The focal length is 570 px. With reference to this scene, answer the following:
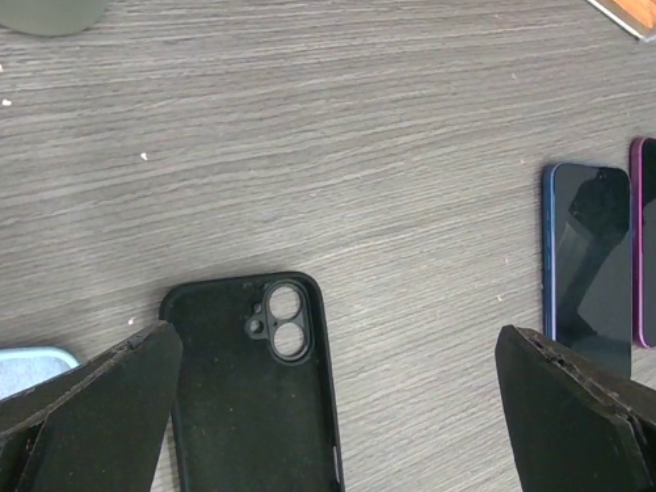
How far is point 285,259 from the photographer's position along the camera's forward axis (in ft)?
0.920

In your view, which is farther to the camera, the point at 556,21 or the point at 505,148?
the point at 556,21

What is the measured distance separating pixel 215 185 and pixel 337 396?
121 mm

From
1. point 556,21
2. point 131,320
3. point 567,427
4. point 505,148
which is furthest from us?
point 556,21

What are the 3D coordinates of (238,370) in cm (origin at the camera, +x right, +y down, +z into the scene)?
(-4.2, 5.8, 26.5)

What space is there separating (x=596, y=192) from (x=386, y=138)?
15.1 centimetres

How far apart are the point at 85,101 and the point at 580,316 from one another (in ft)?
0.988

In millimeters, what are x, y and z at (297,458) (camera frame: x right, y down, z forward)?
(-15, 104, 274)

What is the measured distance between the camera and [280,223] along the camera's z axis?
0.280m

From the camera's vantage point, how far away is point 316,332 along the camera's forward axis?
282 mm

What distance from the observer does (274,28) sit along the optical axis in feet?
0.938

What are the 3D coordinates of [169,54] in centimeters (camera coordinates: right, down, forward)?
(-7.2, -8.7, 26.5)

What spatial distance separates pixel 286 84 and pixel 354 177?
0.058 m

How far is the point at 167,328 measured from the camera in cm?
14.2

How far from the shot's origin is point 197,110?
0.268m

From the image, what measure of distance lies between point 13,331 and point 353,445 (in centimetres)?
16.6

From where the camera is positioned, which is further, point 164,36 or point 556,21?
point 556,21

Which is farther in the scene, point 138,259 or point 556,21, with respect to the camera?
point 556,21

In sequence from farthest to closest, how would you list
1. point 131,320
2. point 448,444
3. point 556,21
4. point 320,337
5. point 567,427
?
point 556,21, point 448,444, point 320,337, point 131,320, point 567,427

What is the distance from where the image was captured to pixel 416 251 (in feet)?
1.019

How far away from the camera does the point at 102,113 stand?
25.2 centimetres

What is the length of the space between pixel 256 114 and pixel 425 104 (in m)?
0.099

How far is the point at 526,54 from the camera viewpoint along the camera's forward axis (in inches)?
13.84
